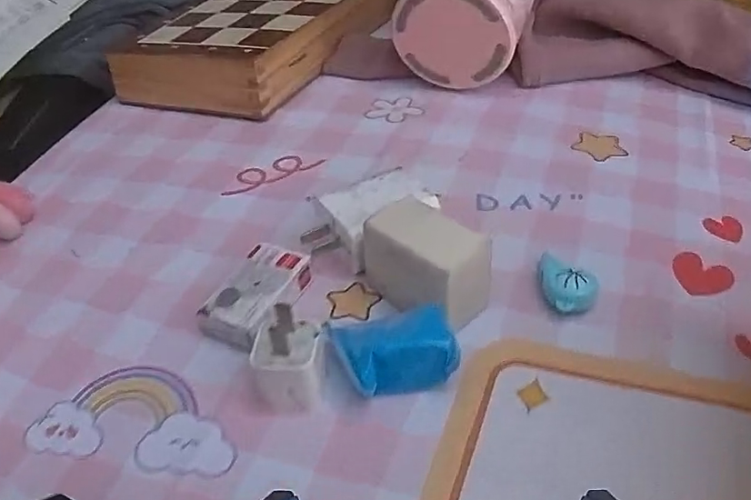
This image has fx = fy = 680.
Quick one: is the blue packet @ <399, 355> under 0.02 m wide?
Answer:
No.
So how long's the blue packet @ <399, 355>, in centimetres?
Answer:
4.6 cm.
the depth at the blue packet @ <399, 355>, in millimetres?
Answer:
274 mm.
